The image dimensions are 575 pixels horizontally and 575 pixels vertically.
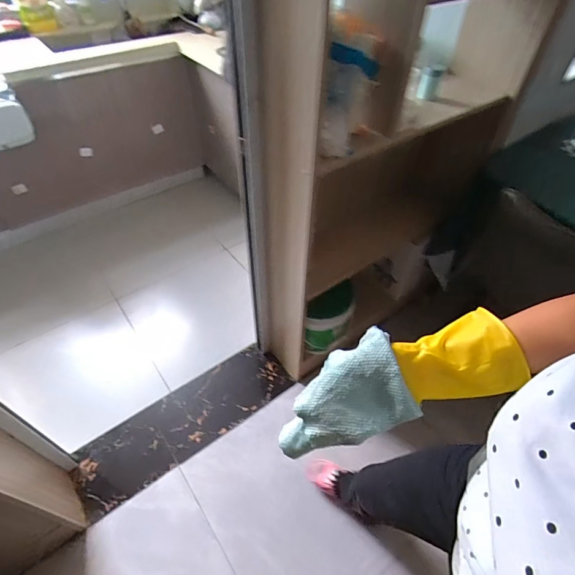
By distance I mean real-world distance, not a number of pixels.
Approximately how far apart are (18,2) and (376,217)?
78.73 inches

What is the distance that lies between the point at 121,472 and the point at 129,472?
0.03 meters

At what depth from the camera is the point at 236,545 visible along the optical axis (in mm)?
1079

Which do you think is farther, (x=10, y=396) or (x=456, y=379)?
(x=10, y=396)

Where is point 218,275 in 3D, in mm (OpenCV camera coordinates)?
(-378, -65, 2009)

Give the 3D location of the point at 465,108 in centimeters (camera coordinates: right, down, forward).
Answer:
(49.1, -49.2, 100.8)

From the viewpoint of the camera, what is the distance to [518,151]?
1344mm

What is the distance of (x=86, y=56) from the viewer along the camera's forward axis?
5.748 ft

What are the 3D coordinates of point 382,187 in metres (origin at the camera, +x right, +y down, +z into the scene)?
(0.326, -0.342, 1.248)

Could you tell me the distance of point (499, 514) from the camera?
0.24m

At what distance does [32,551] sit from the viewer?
1016 mm

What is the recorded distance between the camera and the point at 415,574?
1028 mm

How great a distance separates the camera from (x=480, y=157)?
1.27 meters

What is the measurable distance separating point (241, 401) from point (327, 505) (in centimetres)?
47.0

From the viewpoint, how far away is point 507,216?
140.2cm

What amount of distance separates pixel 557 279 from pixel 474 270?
1.036 feet

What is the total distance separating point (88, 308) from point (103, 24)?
1480 millimetres

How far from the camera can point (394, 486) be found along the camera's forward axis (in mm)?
709

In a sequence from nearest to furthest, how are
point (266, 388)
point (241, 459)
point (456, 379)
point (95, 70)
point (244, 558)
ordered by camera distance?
point (456, 379) < point (244, 558) < point (241, 459) < point (266, 388) < point (95, 70)

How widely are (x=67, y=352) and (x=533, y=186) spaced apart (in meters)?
2.16

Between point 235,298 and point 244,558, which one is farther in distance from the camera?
point 235,298

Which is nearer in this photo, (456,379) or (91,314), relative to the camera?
(456,379)

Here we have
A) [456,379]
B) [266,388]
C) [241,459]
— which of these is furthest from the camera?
[266,388]
